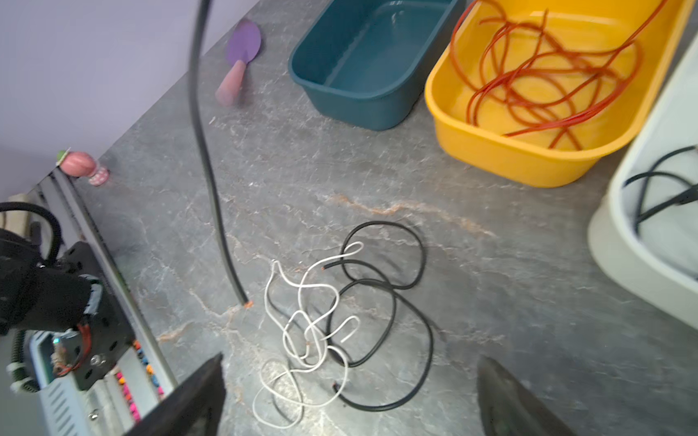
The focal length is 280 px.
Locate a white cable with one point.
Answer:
[300, 341]

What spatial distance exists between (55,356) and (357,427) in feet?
1.184

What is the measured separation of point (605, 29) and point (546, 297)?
0.958 ft

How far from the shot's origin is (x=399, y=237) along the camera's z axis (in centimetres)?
27.9

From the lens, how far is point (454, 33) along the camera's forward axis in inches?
10.58

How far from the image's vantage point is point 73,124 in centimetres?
48.5

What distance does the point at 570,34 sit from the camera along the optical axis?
313mm

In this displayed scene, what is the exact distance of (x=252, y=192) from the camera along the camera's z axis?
360 mm

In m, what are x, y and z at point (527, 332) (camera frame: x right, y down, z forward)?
(0.141, 0.084, 0.218)

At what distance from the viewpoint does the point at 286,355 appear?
264mm

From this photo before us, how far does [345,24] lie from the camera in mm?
393

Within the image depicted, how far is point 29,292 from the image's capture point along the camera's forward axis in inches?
10.80

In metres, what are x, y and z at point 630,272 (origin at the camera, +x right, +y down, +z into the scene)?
(0.190, 0.034, 0.185)

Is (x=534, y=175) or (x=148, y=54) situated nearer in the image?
(x=534, y=175)

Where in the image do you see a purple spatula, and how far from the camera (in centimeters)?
[243,43], 50.0 centimeters

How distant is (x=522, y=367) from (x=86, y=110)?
71.4 centimetres

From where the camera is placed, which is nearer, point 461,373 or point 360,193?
point 461,373

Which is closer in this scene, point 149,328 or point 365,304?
point 365,304

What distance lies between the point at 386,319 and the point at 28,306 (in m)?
0.353
